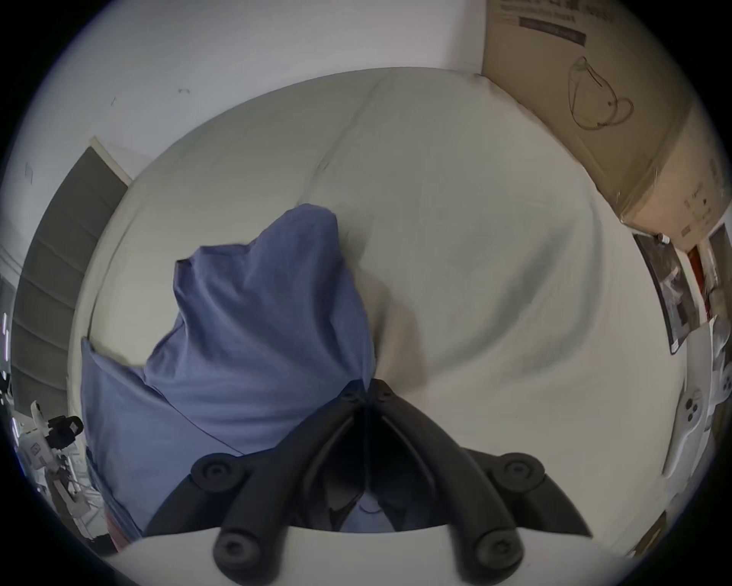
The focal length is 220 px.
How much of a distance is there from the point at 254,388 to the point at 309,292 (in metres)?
0.075

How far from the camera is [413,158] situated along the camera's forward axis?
17.6 centimetres

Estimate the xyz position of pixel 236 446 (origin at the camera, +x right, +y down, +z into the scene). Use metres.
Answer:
(-0.097, 0.114, 0.117)

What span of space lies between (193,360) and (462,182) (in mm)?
269

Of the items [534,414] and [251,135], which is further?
[251,135]

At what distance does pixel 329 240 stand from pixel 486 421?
0.490ft

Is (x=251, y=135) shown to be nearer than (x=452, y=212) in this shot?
No

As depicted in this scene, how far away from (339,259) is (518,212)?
148 millimetres

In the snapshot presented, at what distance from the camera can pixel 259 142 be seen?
0.240 meters

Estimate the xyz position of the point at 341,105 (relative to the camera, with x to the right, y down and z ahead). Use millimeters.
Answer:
(-38, -293, 253)

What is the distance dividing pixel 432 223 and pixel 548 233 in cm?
10.1

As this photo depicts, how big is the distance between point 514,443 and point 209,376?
0.693 ft

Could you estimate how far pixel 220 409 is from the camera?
4.91 inches

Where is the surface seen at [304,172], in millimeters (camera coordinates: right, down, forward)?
(-60, -119, 187)

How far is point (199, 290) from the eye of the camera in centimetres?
15.3

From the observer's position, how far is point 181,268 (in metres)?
0.159

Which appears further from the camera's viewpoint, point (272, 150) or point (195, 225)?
point (272, 150)

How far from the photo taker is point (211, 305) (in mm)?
145

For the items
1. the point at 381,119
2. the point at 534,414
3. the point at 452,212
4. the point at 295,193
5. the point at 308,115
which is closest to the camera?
the point at 534,414

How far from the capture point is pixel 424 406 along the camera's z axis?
10.3 centimetres

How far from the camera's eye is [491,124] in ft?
0.657

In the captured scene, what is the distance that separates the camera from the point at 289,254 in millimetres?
144

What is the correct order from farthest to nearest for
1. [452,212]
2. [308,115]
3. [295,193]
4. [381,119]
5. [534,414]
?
[308,115] > [381,119] > [295,193] > [452,212] > [534,414]
